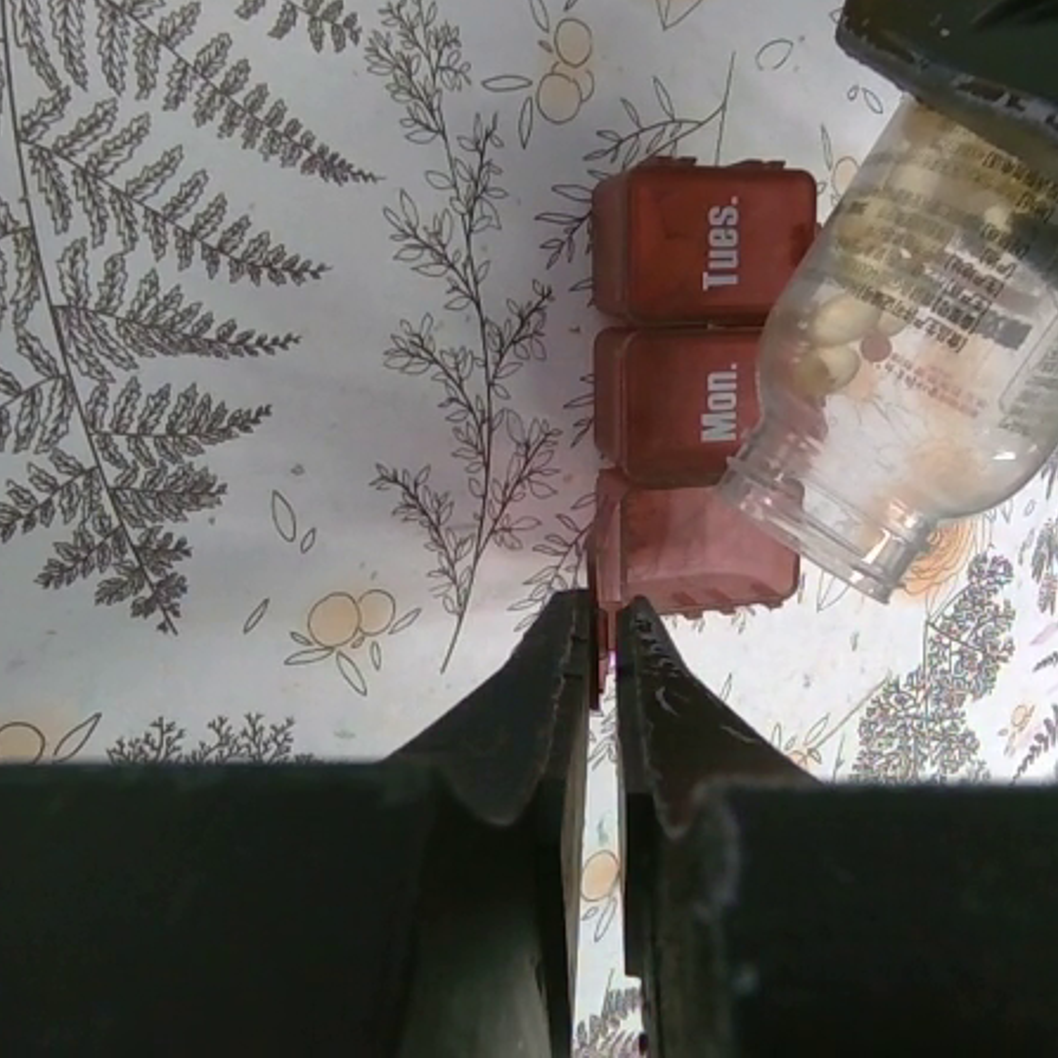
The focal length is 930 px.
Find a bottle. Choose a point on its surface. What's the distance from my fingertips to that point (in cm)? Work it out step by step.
Where the fingertips would meet: pixel (599, 618), depth ≈ 14.9 cm
Bottle: pixel (947, 325), depth ≈ 13.0 cm
Forward = object depth - fingertip depth = 13.0 - 14.9 = -1.9 cm
Right of the fingertips ≈ 4.9 cm
Down from the fingertips ≈ -4.4 cm
Total distance = √(forward² + right² + down²) = √((-1.9)² + 4.9² + (-4.4)²) = 6.9 cm
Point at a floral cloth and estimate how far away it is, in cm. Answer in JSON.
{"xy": [221, 318], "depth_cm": 14.8}
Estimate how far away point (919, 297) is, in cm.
13.1
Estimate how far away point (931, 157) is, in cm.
13.3
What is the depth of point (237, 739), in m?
0.164
